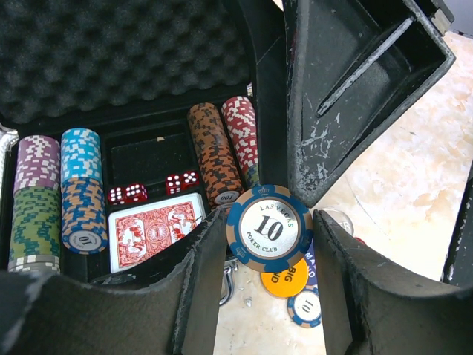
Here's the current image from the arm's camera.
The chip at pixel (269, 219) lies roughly 4 millimeters from the fingertips.
